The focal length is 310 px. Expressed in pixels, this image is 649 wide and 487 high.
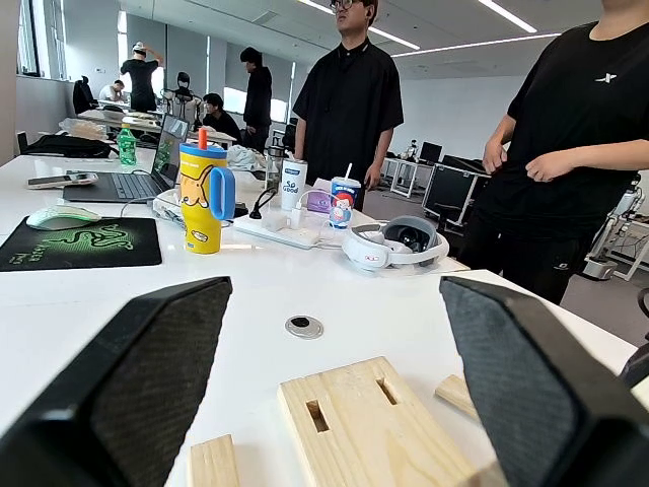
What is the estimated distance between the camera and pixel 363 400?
27.4cm

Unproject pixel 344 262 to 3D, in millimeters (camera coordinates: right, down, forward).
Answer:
(24, -7, 568)

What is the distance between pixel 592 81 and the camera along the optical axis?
0.810m

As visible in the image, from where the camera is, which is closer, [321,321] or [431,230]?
[321,321]

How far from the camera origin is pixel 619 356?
471 millimetres

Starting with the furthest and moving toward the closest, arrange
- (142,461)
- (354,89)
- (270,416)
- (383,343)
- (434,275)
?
1. (354,89)
2. (434,275)
3. (383,343)
4. (270,416)
5. (142,461)

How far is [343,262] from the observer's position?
0.568 metres

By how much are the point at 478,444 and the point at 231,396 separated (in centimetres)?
22.9

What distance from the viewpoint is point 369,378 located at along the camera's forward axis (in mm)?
297

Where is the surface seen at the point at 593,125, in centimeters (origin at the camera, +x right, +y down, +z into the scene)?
(70.4, -37.7, 82.0)

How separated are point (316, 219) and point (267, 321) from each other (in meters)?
0.433

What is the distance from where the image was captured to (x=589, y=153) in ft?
2.630

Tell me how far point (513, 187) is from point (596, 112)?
26.0 centimetres

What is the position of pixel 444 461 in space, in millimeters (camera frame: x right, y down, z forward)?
(88, 151, 239)

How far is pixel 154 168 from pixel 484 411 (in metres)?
0.983

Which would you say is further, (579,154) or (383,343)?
(579,154)

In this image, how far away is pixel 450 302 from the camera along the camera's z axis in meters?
0.091

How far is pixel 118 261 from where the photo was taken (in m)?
0.424

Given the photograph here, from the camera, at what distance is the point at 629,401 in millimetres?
46

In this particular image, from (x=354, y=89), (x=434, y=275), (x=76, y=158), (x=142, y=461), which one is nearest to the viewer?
(x=142, y=461)

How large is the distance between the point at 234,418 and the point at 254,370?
0.054 m

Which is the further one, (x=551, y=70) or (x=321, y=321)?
(x=551, y=70)

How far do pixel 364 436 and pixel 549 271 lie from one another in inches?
36.90
